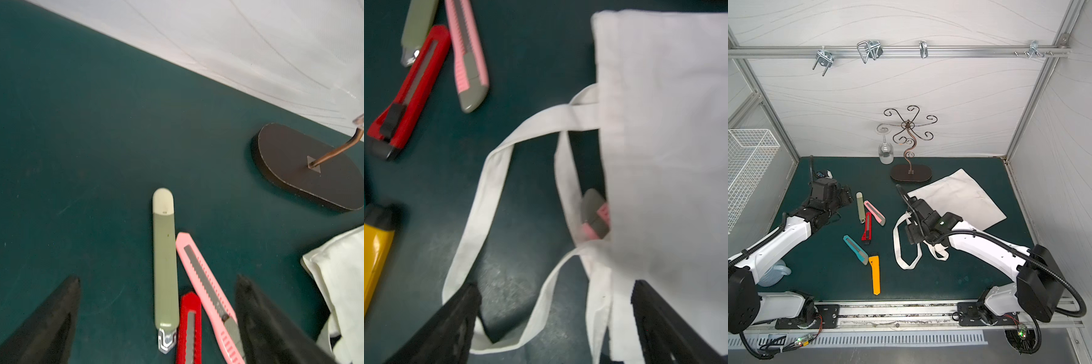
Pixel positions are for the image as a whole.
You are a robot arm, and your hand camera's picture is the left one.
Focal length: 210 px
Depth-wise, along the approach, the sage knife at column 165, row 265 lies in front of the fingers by 10.9 cm.
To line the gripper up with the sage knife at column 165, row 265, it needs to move 0.9 cm to the right.
